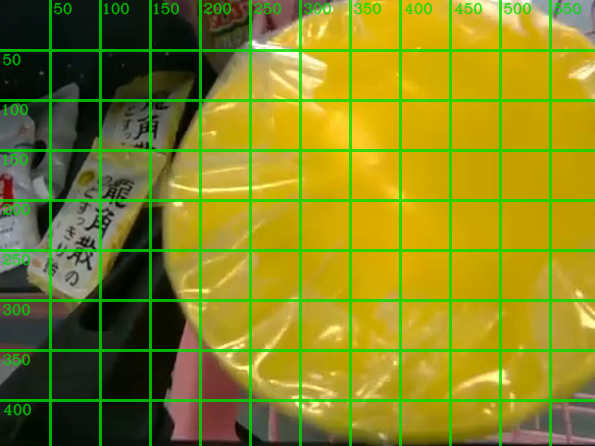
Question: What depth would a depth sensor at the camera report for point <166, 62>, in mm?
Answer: 568 millimeters.

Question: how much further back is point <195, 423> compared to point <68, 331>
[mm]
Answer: 75 millimeters.

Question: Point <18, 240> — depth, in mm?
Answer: 563 millimeters.

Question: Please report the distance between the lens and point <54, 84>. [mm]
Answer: 648 millimeters.

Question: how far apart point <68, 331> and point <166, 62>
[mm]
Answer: 552 millimeters.

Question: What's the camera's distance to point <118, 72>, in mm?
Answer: 602 millimeters.

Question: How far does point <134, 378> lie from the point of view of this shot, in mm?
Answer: 80 millimeters.

